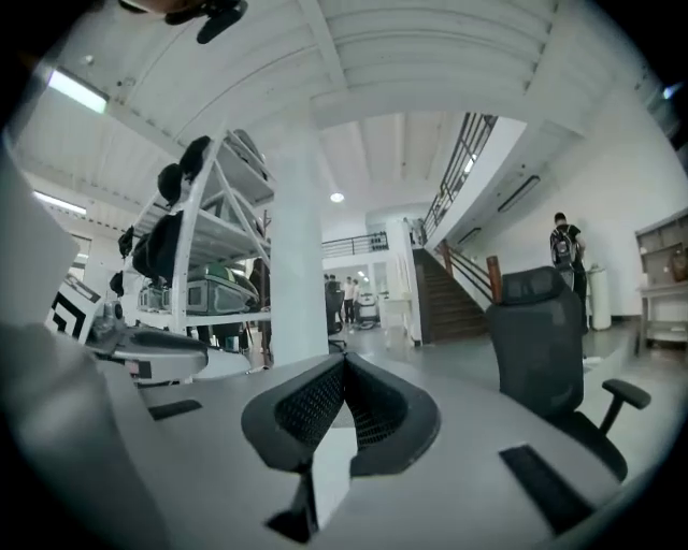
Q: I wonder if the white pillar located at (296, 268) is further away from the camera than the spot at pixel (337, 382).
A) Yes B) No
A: A
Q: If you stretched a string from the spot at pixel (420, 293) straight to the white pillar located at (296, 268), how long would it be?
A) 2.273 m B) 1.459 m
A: A
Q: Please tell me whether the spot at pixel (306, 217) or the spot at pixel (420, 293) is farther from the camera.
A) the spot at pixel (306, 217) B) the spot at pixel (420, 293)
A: B
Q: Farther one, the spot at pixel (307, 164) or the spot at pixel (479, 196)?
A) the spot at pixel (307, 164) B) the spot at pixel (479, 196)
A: B
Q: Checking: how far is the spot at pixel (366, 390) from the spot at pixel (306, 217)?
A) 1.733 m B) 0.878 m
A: B
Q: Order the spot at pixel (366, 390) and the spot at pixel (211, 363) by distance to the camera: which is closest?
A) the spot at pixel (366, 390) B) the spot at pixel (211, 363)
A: A
